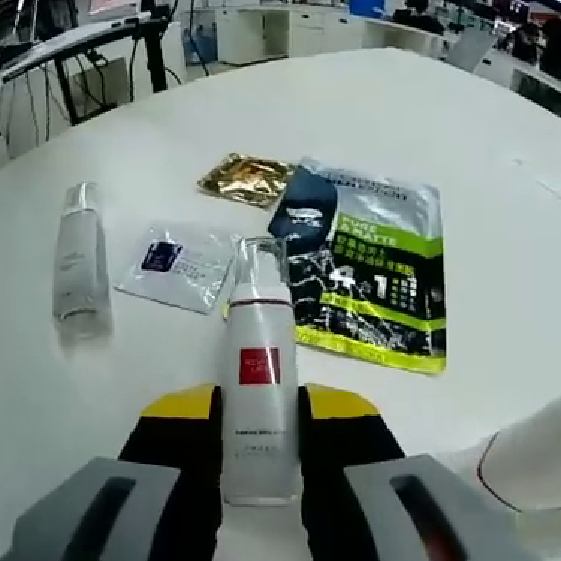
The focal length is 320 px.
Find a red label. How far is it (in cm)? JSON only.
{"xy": [259, 368], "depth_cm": 11.0}
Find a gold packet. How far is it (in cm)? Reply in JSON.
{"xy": [249, 180], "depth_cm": 24.9}
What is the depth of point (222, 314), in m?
0.165
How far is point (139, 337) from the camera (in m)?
0.156
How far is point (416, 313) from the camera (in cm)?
15.7
